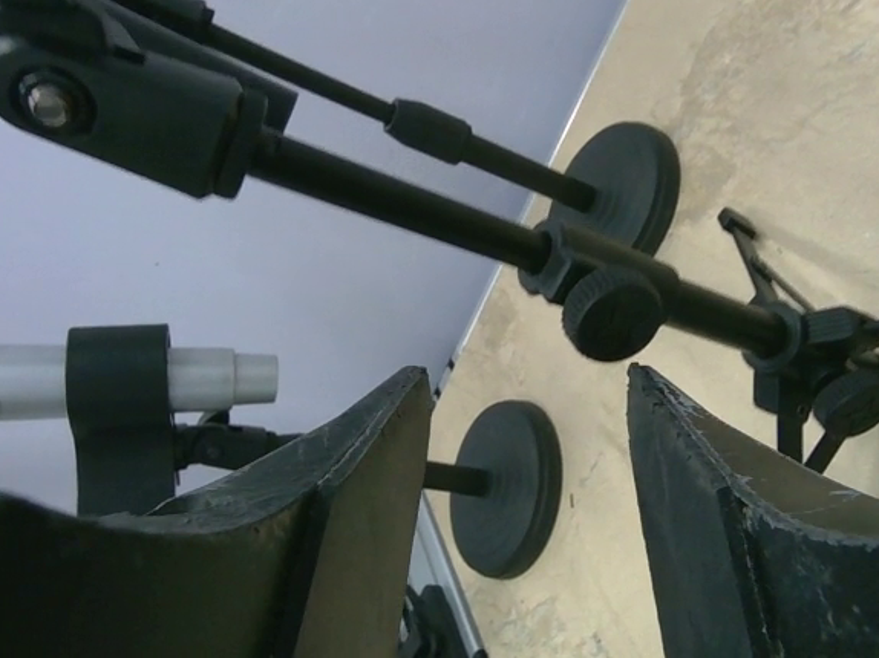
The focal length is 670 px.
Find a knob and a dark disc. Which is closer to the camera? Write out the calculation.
Knob: at (613, 314), depth: about 14.6 cm
Dark disc: at (504, 521), depth: about 39.1 cm
Comparison: 14.6 < 39.1
Answer: knob
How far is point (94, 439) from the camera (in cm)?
29.7
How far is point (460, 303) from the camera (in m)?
0.596
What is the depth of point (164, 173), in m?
0.118
